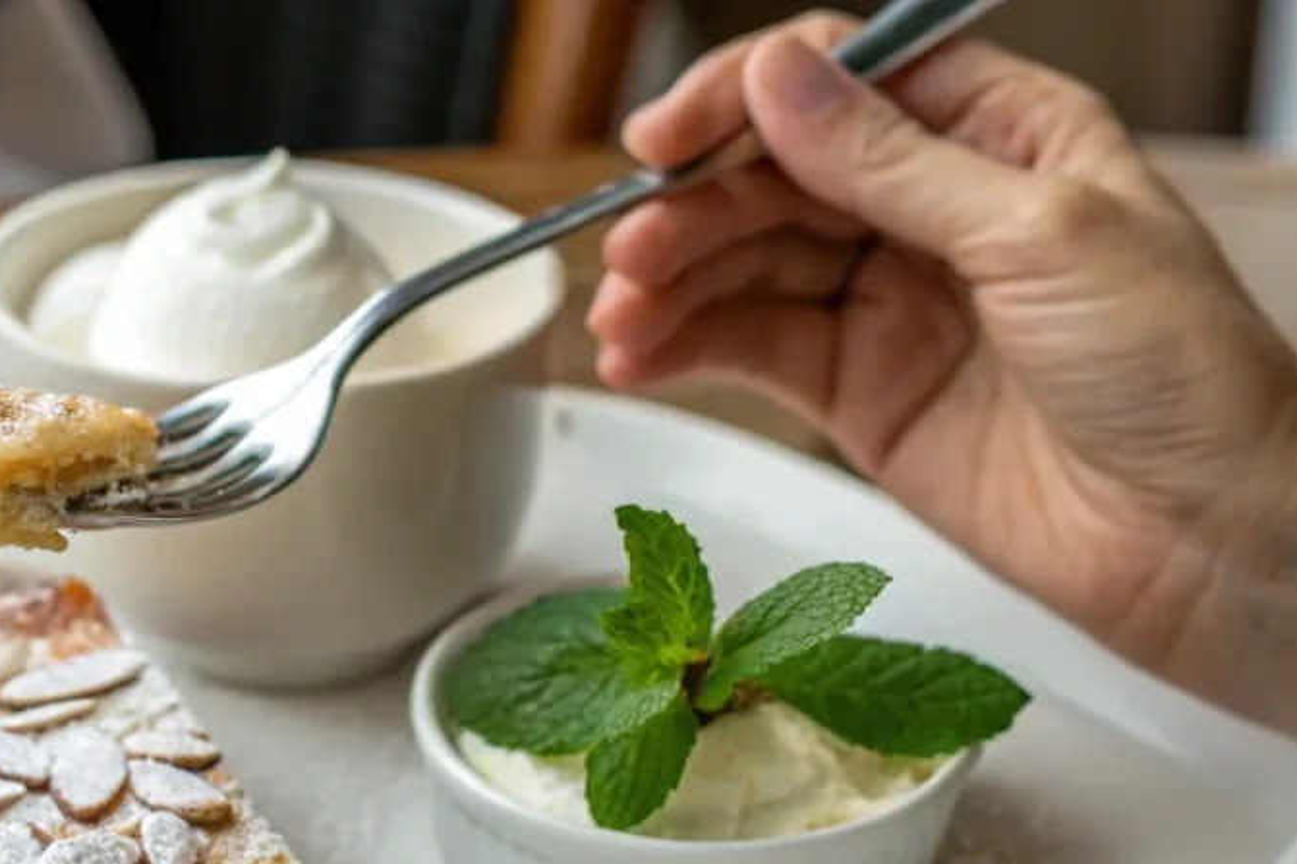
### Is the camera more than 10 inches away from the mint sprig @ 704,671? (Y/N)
Y.

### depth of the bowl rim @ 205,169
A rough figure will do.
22 inches.

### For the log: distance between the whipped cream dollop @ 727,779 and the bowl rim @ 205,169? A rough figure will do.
7 inches.

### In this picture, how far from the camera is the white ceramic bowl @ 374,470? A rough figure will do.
20 inches.

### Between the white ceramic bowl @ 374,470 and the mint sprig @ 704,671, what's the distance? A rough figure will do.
3 inches.

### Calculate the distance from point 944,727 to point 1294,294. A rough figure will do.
9 inches.

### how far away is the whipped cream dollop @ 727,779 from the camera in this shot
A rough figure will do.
18 inches.

